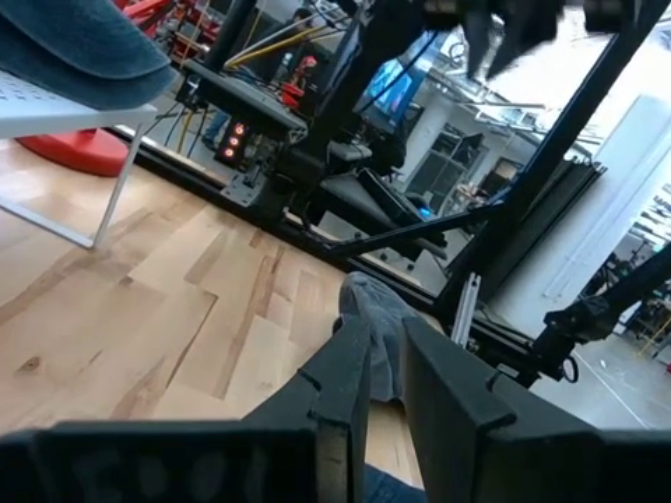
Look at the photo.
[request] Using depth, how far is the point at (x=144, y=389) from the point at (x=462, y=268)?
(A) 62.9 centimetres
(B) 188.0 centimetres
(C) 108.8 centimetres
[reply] (A) 62.9 centimetres
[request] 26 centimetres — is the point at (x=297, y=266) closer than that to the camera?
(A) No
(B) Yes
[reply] (A) No
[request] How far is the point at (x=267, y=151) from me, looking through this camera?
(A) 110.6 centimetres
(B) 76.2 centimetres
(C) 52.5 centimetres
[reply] (B) 76.2 centimetres
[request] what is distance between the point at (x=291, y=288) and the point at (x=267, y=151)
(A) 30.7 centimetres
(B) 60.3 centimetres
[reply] (A) 30.7 centimetres
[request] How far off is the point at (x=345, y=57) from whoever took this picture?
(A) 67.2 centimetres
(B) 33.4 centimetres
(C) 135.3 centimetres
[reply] (A) 67.2 centimetres
